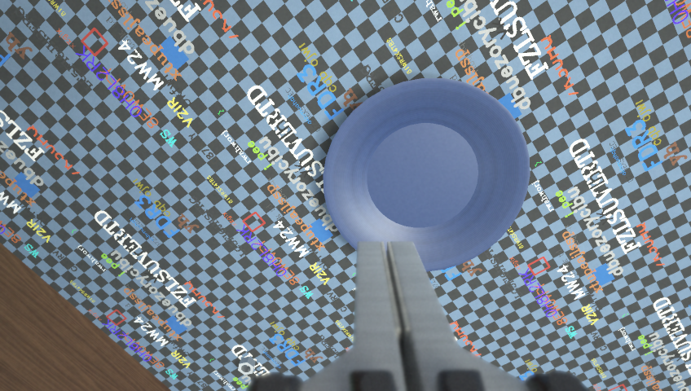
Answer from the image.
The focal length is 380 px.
**What distance is the spot at pixel (564,311) from the camera at (inches)? Number only.**
15.1

**camera to the plate near (428,170) distance pls
(Unit: inches) Number only.**
13.0

**Identify the one closer to the camera: the nut near (246,368) or the spot at pixel (46,126).**
spot at pixel (46,126)

**Could you work out the distance between the plate near (428,170) and the nut near (246,368) (inches)? Number only.**
11.4

**Distance from camera: which is greater, the spot at pixel (169,300) or the spot at pixel (454,101)?**
spot at pixel (169,300)

